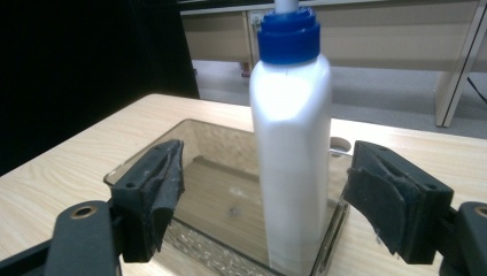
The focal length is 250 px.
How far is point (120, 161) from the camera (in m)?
0.463
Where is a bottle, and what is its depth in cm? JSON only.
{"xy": [290, 77], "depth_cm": 13.1}
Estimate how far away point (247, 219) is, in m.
0.316
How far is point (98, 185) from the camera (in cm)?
41.4
